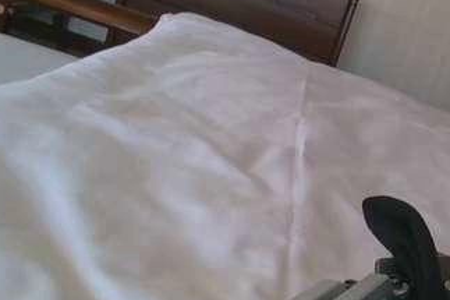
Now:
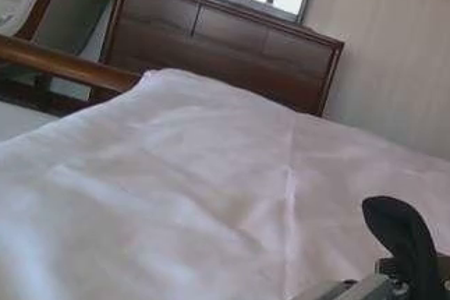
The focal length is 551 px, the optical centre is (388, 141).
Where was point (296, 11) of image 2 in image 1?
out of view
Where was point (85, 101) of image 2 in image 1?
[103, 42]
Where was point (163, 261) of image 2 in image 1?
[179, 198]
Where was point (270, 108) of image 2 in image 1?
[285, 56]
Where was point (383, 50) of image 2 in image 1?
[401, 1]
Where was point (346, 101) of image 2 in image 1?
[361, 51]
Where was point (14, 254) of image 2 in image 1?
[42, 185]
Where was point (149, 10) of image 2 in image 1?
out of view
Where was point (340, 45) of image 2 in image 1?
out of view
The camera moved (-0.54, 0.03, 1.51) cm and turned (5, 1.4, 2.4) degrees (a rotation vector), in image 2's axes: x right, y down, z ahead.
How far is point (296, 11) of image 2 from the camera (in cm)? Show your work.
In image 1: out of view, so can't triangulate
Estimated depth ≈ 330.3 cm
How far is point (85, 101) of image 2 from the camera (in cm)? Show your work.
In image 1: (103, 42)
Lens distortion: small
Corrected for the turn = (103, 42) rotated by (-5, -1.4, -2.4) degrees = (86, 102)
Disparity in x = 86 - 85 = 1 px, too small to triangulate
Estimated depth ≈ 295.4 cm
